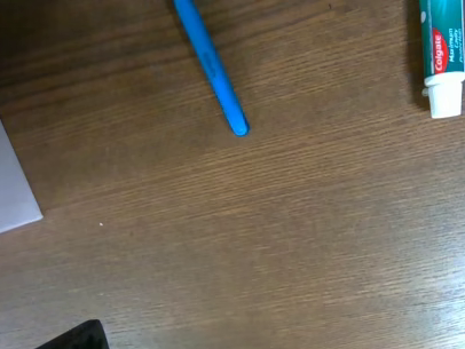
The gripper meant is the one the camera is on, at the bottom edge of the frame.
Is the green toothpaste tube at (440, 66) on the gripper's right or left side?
right
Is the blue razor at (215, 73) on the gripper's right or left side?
left
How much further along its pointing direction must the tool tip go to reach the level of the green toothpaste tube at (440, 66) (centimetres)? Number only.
14.7
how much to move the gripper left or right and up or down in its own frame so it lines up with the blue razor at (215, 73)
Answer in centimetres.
4.3 left / 5.0 up
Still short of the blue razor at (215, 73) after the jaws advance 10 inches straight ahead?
No
